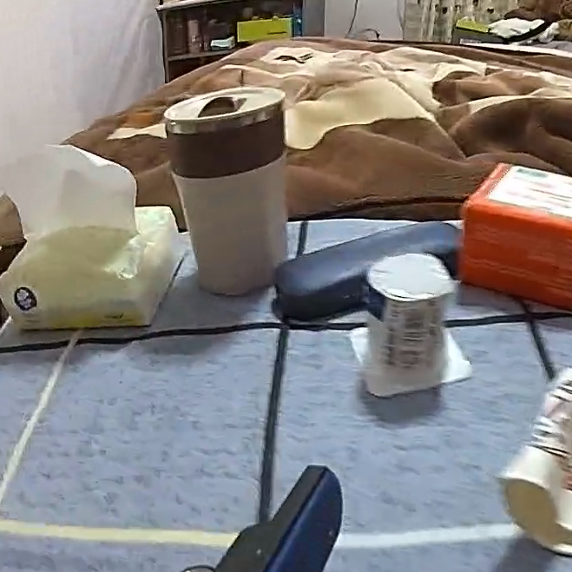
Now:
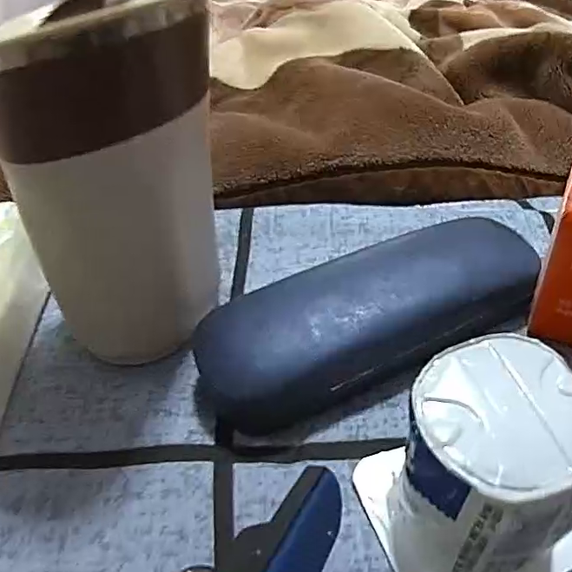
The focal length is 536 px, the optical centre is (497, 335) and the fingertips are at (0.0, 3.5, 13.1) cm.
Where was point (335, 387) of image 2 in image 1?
[348, 298]
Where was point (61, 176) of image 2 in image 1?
[208, 186]
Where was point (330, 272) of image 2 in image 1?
[351, 246]
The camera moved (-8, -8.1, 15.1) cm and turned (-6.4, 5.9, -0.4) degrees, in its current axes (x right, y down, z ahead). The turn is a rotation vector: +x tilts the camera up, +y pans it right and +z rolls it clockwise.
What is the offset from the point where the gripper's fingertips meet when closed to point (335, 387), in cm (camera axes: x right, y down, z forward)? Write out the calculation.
Same point in image 1: (348, 298)
Lens distortion: small
With the camera's turn undone = (348, 298) rotated by (6.4, -5.9, 0.4) degrees = (284, 233)
Disparity in y = 233 - 387 = -154 px
Pixels from centre = 233 - 335 = -102 px
Depth = (focal length * move down - pixels from centre * move ahead) / disparity = (536 * (-8.1) - (-102) * 15.1) / (-154) = (-4341.6 - (-1540.2)) / (-154) = -2801.4 / (-154) = 18.2 cm
Right of the camera ≈ -5.7 cm
Down from the camera ≈ 1.8 cm
From the fingertips = (right, down, depth) - fingertips = (-5.7, 1.8, 18.2) - (0.0, 3.5, 13.1) = (-5.7, -1.7, 5.1) cm
If I closed now, would that point be between the fingertips? no
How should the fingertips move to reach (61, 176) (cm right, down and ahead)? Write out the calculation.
Same point in image 1: (208, 186)
Lens distortion: noticeable, but triangulation still works here
With the camera's turn undone = (208, 186) rotated by (6.4, -5.9, 0.4) degrees = (120, 104)
Disparity in y = 104 - 176 = -72 px
Pixels from centre = 104 - 335 = -231 px
Depth = (focal length * move down - pixels from centre * move ahead) / disparity = (536 * (-8.1) - (-231) * 15.1) / (-72) = (-4341.6 - (-3488.1)) / (-72) = -853.5 / (-72) = 11.9 cm
Right of the camera ≈ -13.5 cm
Down from the camera ≈ -4.9 cm
From the fingertips = (right, down, depth) - fingertips = (-13.5, -4.9, 11.9) - (0.0, 3.5, 13.1) = (-13.5, -8.4, -1.2) cm
If I closed now, would that point be between the fingertips? no
